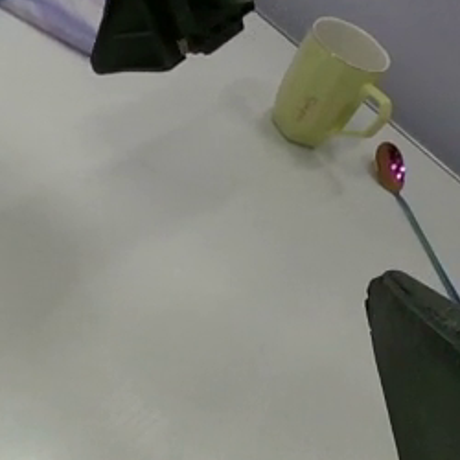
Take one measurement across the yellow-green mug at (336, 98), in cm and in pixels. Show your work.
Physical size ≈ 12.2 cm
Edges: (313, 146), (369, 34)
Apparent size = √((369 − 313)² + (146 − 34)²) = 125 px
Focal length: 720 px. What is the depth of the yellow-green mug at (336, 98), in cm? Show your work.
Depth = focal length × physical size ÷ apparent size = 720 × 12.2 ÷ 125 = 70.3 cm
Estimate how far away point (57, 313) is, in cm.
48.0
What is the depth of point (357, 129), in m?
0.797
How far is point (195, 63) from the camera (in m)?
0.760
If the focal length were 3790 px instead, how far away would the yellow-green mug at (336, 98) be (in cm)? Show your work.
Depth = focal length × physical size ÷ apparent size = 3790 × 12.2 ÷ 125 = 369.9 cm
